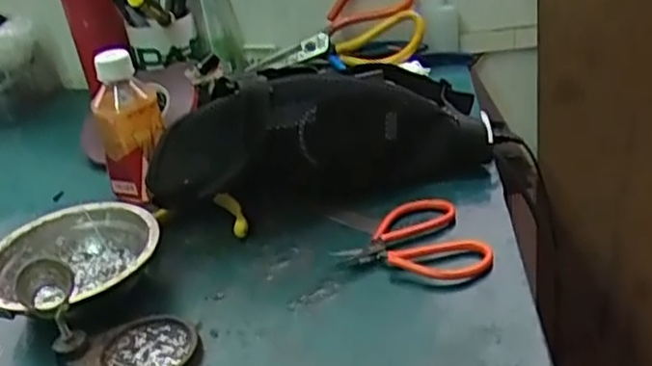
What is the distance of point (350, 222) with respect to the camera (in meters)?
0.550

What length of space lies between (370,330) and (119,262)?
20.6 cm

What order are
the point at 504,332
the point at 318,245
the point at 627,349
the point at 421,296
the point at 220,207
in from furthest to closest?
1. the point at 627,349
2. the point at 220,207
3. the point at 318,245
4. the point at 421,296
5. the point at 504,332

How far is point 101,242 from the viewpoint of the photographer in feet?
1.776

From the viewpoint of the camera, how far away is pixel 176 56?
78.4 centimetres

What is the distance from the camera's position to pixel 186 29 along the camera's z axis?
789 mm

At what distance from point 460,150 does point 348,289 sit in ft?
0.537

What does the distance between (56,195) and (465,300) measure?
1.329ft

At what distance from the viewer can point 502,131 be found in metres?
0.731

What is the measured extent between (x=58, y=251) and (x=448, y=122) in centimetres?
32.9

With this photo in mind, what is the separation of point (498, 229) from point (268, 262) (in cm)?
17.4

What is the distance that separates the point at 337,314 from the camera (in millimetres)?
464

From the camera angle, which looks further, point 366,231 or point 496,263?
point 366,231

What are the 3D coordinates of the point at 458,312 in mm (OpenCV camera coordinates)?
(87, 85, 454)

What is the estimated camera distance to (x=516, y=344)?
417 mm

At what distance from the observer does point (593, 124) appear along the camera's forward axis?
768mm

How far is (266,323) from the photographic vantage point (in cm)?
46.4

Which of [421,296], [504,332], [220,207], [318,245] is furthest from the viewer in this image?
[220,207]

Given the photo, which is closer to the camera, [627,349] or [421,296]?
[421,296]

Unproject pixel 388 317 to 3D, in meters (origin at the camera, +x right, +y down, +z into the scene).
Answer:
(0.042, 0.090, 0.462)

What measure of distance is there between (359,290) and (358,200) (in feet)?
0.361

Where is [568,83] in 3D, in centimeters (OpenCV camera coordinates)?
(24.6, -10.1, 70.0)

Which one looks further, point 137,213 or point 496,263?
point 137,213
